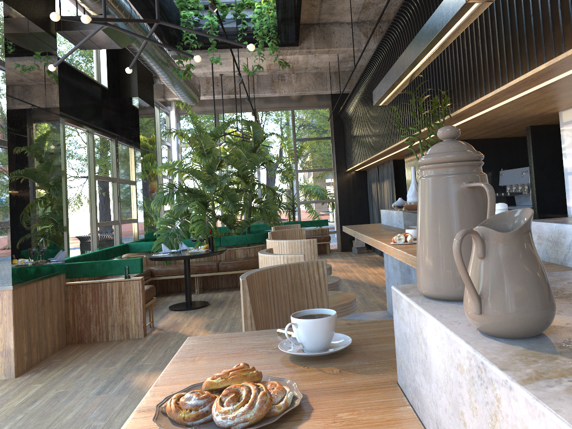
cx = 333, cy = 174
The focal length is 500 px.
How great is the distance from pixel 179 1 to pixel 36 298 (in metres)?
5.13

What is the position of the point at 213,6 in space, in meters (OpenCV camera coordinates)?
(-1.12, -1.56, 4.62)

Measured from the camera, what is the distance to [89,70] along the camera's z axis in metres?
7.26

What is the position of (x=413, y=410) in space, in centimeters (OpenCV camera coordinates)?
(11, 32, 67)

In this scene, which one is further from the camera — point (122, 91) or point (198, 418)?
point (122, 91)

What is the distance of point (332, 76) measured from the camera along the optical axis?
39.7 feet

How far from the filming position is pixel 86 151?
23.5 feet

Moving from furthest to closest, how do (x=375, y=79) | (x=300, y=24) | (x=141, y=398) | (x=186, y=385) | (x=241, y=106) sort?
(x=241, y=106) > (x=300, y=24) > (x=375, y=79) > (x=141, y=398) > (x=186, y=385)

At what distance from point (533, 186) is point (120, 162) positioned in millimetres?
6393

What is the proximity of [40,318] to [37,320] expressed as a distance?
2.0 inches

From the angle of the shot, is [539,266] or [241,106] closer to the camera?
[539,266]

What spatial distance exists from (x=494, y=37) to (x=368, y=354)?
326 cm

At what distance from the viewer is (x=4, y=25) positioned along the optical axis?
4.38 m

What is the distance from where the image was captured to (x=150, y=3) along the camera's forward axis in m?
6.47

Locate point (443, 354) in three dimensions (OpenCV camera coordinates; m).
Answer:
(0.12, 0.19, 0.53)

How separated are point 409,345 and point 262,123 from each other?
1234 centimetres

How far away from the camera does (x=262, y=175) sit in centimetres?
1270

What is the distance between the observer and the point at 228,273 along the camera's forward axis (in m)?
7.75

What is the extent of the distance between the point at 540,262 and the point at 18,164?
5.02 m

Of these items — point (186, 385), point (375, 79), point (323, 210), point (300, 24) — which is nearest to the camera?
point (186, 385)

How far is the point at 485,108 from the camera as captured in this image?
166 inches

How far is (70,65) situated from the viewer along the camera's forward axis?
6.36 metres

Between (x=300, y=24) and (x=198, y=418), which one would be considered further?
(x=300, y=24)
